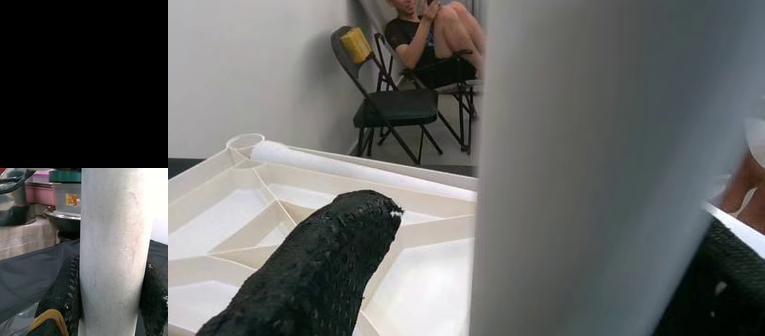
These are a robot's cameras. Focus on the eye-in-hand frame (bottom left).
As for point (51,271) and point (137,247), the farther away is point (51,271).
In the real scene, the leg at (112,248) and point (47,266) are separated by 34.8 cm, point to point.
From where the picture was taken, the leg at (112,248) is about 5.6 cm away.
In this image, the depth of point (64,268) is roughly 7.3 cm.
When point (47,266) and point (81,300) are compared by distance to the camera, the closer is point (81,300).
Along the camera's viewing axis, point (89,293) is 6.6 cm out.
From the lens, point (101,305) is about 6.5 cm away.
